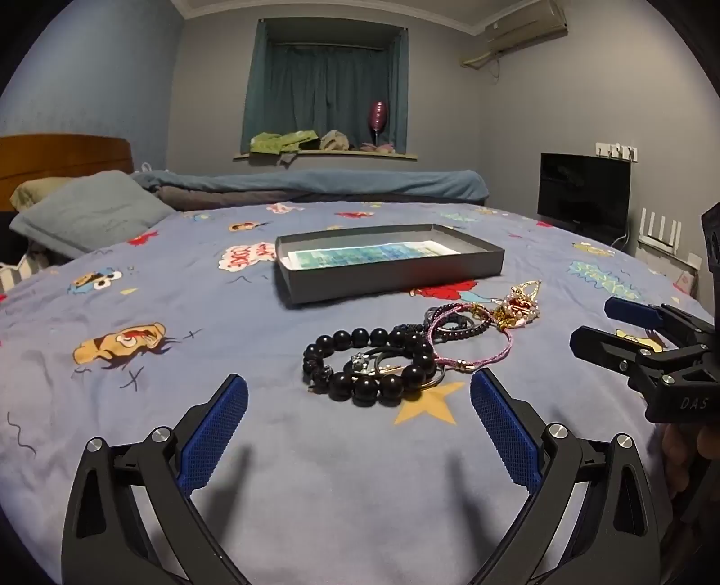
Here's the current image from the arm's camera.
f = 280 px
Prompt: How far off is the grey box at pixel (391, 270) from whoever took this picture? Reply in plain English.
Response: 11.6 in.

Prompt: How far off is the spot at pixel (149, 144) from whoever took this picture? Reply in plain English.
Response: About 55.0 in.

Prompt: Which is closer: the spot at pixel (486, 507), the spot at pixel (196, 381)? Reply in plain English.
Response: That's the spot at pixel (486, 507).

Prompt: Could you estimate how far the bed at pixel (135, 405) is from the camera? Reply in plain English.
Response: Somewhere near 4.7 in.

